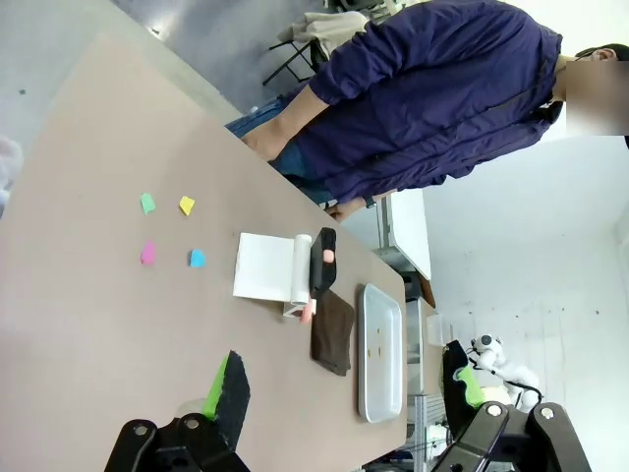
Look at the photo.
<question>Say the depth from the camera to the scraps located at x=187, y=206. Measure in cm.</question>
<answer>about 46.2 cm</answer>
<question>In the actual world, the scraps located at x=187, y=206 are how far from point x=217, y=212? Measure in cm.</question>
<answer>about 6.1 cm</answer>
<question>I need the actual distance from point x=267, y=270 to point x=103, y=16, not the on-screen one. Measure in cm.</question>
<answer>about 152.2 cm</answer>
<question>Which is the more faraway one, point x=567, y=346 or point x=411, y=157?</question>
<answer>point x=567, y=346</answer>
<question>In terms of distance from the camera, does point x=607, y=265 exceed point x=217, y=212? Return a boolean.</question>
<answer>true</answer>
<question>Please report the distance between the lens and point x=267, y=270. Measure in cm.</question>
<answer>about 53.3 cm</answer>
